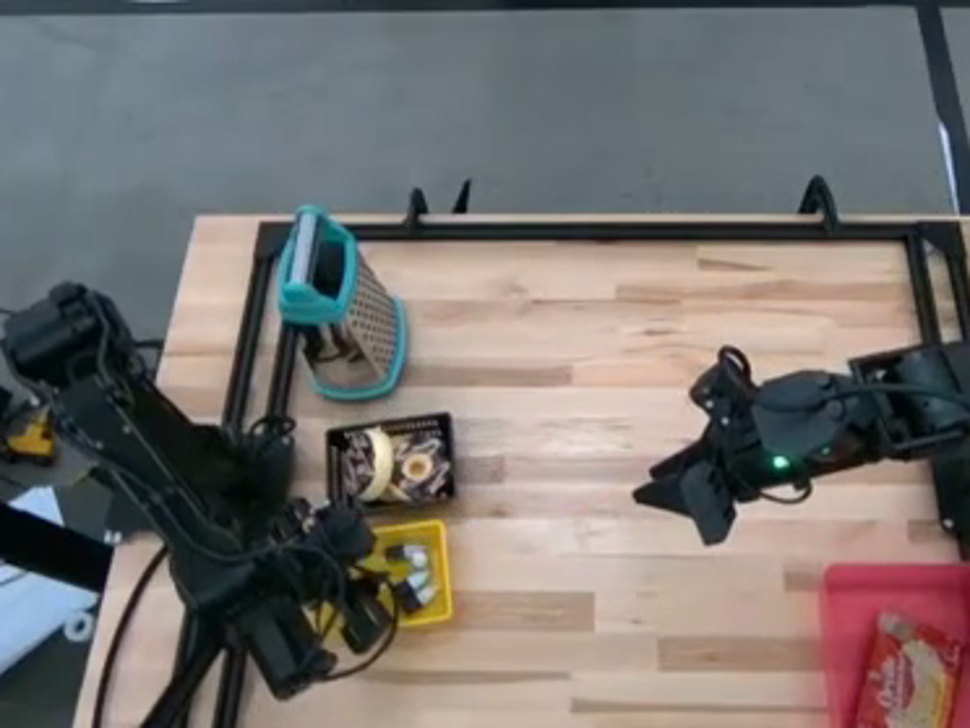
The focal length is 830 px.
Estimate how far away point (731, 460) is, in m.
0.670
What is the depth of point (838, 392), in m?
0.564
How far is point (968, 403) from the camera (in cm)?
59.7
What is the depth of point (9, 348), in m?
0.686
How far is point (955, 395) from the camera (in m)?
0.599
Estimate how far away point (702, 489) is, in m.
0.612
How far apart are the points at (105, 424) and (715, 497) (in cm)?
48.8
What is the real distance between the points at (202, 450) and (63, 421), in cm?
22.6
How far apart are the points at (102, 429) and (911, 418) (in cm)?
62.9
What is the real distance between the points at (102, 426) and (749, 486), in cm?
52.3
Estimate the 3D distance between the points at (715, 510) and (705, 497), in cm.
1.3
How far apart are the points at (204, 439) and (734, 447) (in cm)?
56.7
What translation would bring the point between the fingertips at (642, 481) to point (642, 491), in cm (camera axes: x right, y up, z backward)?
-0.2, -0.4, 2.8
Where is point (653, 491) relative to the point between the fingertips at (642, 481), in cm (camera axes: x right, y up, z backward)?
0.7, -0.3, 3.6
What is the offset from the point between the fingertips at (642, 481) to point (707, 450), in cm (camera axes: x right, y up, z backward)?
5.7, 2.8, 0.4
